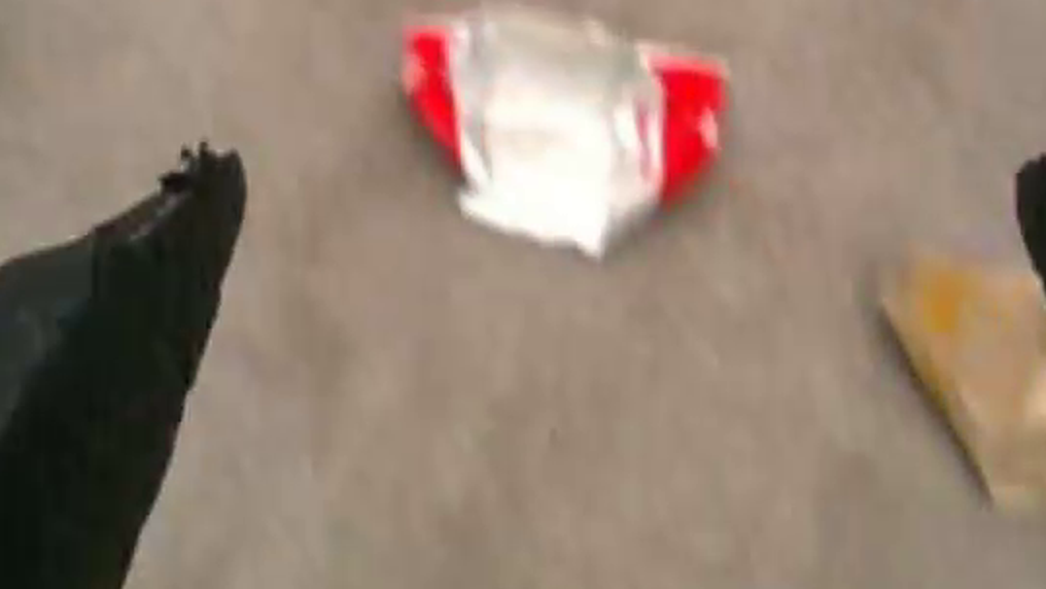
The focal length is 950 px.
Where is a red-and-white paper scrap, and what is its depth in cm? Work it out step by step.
Pixel: (566, 121)
Opposite edges: (403, 85), (706, 170)
Size in the image = sqrt((706 - 403)^2 + (170 - 85)^2) = 315 px
Physical size ≈ 14.3 cm
Depth = focal length * physical size / size in the image = 950 * 14.3 / 315 = 43.1 cm
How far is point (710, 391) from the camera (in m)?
0.401
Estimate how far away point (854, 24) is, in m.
0.525
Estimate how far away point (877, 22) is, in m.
0.528
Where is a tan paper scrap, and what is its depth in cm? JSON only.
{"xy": [1006, 380], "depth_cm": 37.5}
